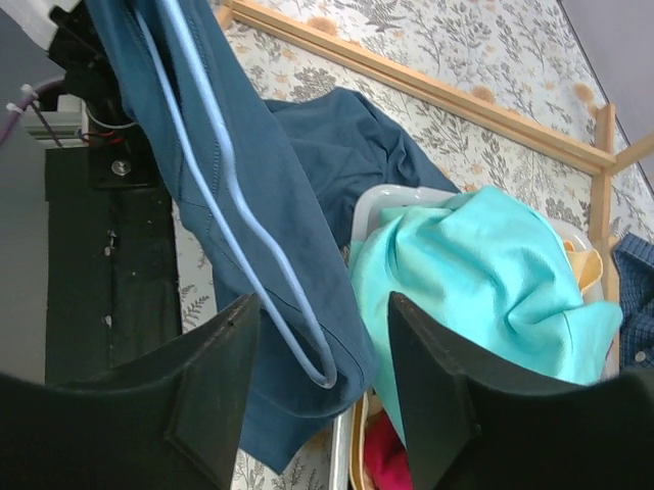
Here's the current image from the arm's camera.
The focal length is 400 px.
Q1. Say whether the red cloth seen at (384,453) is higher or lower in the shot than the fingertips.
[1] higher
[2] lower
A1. [2] lower

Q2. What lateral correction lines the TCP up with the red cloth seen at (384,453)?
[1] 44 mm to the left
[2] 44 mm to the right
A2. [2] 44 mm to the right

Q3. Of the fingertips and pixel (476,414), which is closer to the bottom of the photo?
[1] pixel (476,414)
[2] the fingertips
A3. [1] pixel (476,414)

